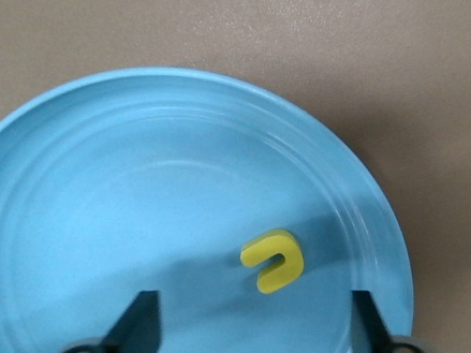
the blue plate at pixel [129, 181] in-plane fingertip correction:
5.5 cm to the left, 4.7 cm up
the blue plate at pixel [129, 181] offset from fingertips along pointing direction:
1.8 cm
